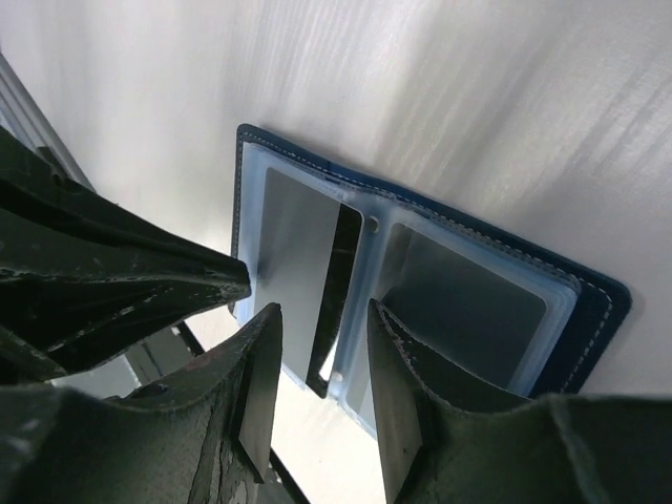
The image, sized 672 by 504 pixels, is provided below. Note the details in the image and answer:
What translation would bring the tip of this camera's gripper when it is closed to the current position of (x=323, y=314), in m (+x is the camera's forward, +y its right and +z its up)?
(0.019, -0.001, -0.004)

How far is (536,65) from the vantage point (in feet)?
0.335

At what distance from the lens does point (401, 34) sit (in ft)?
0.412

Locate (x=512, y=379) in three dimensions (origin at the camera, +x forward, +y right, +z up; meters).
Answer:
(0.119, 0.051, -0.036)

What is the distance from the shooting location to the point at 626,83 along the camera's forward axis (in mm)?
91

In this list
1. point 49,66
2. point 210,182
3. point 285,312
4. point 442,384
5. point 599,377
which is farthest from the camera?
point 49,66

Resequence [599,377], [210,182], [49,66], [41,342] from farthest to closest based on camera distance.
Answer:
[49,66] → [210,182] → [41,342] → [599,377]

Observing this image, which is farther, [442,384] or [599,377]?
[599,377]

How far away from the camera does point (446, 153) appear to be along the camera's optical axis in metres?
0.124

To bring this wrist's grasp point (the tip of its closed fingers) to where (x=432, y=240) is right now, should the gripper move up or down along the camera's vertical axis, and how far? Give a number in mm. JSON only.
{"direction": "up", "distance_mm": 25}

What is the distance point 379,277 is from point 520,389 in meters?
0.056

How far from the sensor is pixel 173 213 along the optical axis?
26.5cm

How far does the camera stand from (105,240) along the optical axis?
14.5cm

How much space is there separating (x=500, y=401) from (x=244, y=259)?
155 millimetres

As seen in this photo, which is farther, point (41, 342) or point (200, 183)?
point (200, 183)

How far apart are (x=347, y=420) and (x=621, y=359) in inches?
4.68

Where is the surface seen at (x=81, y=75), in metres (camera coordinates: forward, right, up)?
(0.324, -0.203, 0.144)

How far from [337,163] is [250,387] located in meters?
0.095

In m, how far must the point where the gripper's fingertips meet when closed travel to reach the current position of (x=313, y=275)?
0.023

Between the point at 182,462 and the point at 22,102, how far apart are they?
56.8cm

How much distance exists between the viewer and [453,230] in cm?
12.3

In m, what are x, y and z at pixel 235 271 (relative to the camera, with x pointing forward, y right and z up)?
(0.179, -0.043, -0.007)

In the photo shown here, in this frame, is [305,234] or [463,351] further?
[305,234]

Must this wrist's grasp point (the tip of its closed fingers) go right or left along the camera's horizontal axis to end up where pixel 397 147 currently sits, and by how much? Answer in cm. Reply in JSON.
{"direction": "right", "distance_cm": 2.4}

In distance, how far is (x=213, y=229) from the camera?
0.233 metres

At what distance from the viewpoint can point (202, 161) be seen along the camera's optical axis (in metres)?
0.225
